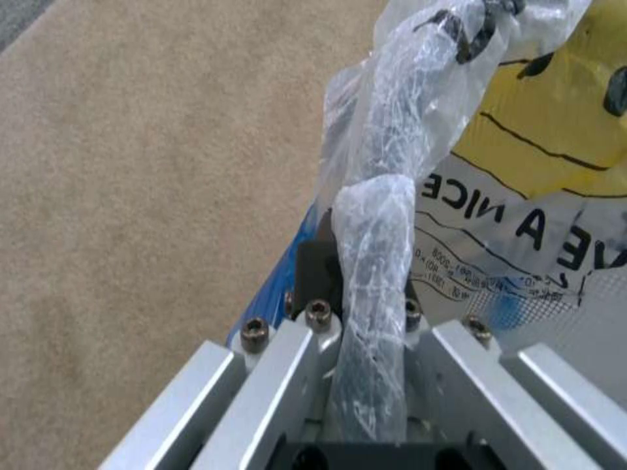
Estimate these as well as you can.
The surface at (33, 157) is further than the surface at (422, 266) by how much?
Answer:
Just about 16.5 cm.
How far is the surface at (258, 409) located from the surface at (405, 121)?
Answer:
~7.5 cm
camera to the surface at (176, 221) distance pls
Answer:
Estimated at 41.1 cm.
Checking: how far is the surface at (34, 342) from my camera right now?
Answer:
I'd say 33.7 cm.
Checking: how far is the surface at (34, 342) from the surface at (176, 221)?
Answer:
That's roughly 17.4 cm.
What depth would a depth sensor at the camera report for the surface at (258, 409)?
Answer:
It's 6.8 cm away.
